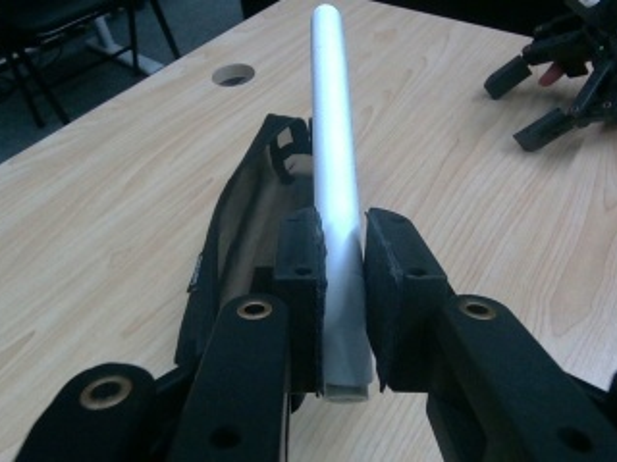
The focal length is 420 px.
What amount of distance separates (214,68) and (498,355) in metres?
0.499

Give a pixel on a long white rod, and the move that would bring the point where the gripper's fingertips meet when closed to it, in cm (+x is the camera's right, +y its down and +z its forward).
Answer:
(336, 145), offset (0.1, -3.6, 2.5)

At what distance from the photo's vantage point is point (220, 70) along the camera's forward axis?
1.616 ft

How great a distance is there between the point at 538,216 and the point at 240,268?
0.750 ft

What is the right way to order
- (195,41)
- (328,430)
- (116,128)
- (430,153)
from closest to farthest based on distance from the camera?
(328,430) < (430,153) < (116,128) < (195,41)

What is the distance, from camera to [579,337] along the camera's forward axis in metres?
0.256

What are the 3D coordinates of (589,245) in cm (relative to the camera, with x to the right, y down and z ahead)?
(20.1, 1.0, 30.0)

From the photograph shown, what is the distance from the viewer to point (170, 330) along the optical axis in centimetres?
27.4

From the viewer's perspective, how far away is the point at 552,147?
1.210 feet

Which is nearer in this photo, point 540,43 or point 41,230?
point 41,230

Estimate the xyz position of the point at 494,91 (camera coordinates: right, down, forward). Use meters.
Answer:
(0.182, -0.137, 0.411)

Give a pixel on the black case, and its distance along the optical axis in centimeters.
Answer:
[245,218], 31.3 centimeters

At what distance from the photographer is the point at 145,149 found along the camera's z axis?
401mm

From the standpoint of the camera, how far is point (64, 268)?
0.312 meters

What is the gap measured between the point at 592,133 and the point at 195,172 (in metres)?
0.359

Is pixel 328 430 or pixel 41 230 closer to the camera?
pixel 328 430

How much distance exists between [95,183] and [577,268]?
39.1 cm

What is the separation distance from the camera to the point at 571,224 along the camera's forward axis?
0.313m

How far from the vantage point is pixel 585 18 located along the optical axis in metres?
0.330
